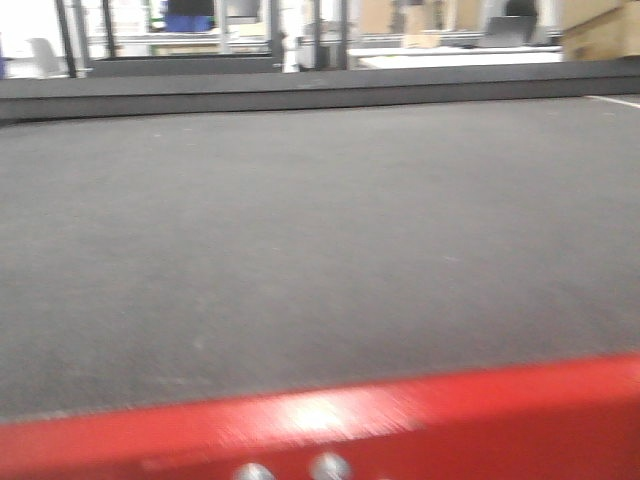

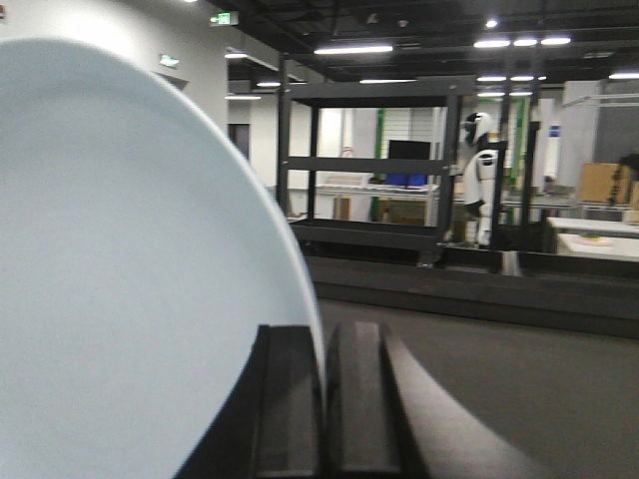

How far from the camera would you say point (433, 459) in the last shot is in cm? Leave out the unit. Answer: 6.6
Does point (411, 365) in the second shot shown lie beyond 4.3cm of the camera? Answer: yep
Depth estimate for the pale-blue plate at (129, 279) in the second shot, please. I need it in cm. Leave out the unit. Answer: 15.1
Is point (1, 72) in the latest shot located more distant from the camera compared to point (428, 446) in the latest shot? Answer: yep
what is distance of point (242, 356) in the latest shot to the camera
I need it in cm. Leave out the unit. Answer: 14.0
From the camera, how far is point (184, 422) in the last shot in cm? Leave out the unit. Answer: 14.5
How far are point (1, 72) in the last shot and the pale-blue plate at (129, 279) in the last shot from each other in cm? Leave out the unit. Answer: 8.1
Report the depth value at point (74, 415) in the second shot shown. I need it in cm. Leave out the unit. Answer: 15.4
